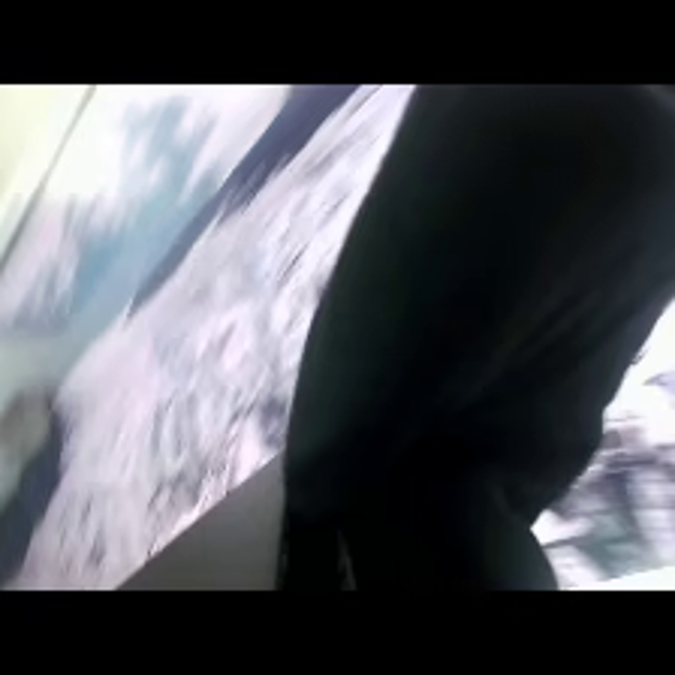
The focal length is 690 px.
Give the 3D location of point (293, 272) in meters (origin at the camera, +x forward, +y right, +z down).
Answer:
(0.607, 0.000, -0.090)

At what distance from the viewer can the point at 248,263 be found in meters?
0.654

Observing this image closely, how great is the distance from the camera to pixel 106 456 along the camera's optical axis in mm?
851

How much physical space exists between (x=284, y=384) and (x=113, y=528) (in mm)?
360

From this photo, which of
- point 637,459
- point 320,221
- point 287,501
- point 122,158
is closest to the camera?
point 287,501

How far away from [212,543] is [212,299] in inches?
23.42

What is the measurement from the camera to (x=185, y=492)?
73.5 cm

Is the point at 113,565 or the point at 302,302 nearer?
the point at 302,302

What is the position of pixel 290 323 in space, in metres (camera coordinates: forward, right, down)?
(0.609, -0.003, -0.045)

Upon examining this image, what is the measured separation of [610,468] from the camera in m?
0.412

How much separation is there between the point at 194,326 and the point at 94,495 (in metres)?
0.295

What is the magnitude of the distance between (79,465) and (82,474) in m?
0.013

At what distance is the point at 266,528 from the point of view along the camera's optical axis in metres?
0.121

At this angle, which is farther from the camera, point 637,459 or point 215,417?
point 215,417

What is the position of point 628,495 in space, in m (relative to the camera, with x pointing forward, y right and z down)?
(0.405, 0.195, 0.070)

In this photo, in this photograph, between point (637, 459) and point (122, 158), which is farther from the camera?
point (122, 158)

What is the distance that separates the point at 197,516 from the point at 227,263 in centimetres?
26.3

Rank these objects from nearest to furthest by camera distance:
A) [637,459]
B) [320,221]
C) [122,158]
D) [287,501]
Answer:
[287,501]
[637,459]
[320,221]
[122,158]

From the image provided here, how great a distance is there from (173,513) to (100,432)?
17.6 cm

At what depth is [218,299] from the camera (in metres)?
0.687

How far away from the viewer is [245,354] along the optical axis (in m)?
0.657

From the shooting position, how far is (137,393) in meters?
0.801

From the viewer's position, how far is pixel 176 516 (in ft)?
2.449
